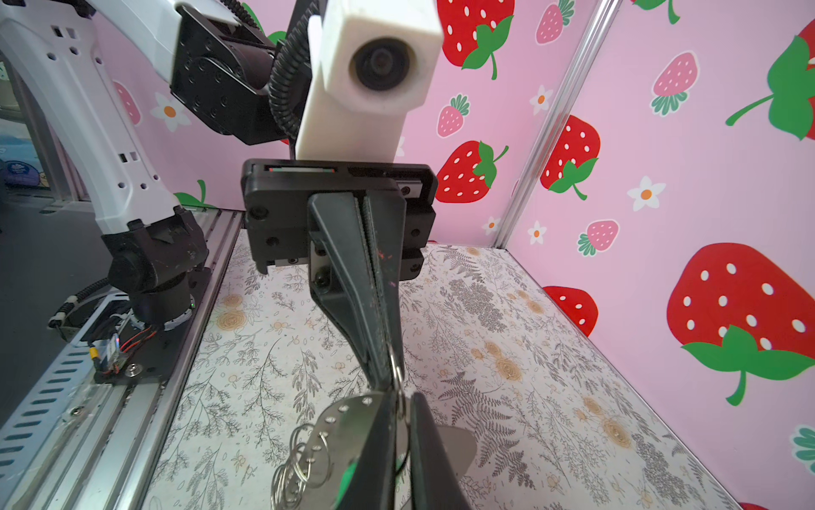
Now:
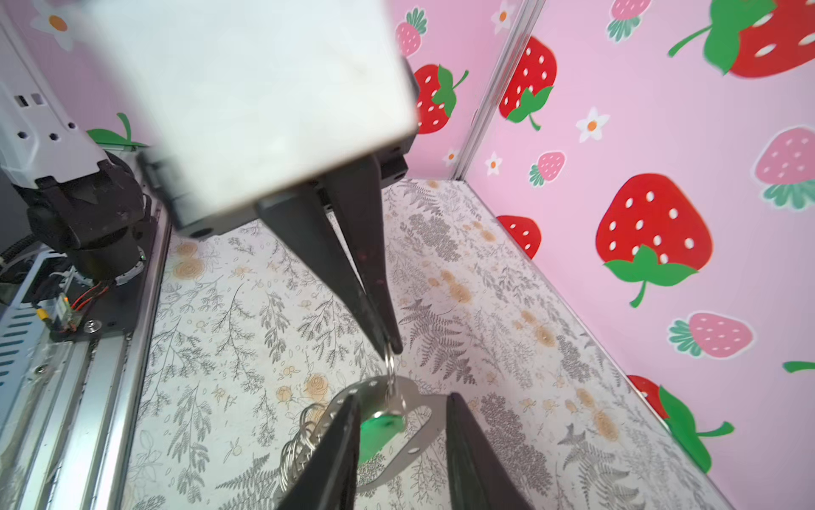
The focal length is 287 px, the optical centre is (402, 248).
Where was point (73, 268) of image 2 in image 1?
[131, 311]
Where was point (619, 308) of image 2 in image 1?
[713, 404]
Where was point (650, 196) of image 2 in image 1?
[731, 269]
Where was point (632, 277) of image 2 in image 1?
[724, 365]
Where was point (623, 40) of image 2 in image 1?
[671, 113]
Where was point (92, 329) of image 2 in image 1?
[132, 373]
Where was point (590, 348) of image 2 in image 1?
[680, 456]
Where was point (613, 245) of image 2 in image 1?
[691, 324]
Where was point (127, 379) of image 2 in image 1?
[151, 433]
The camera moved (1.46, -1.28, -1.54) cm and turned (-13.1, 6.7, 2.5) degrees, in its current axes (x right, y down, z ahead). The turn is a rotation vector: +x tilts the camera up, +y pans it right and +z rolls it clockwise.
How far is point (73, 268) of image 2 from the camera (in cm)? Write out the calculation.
Same point in image 1: (131, 311)
Lens distortion: small
Without the rotation = (131, 311) rotated by (13.1, -6.7, -2.5) degrees = (72, 262)
Parallax in y = 262 - 268 = -6 px, too small to triangulate
Estimated depth ≈ 35.3 cm
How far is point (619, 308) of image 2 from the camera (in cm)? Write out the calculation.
Same point in image 1: (713, 404)
Lens distortion: small, but non-square pixels can throw off triangulation
Estimated depth ≈ 55.8 cm
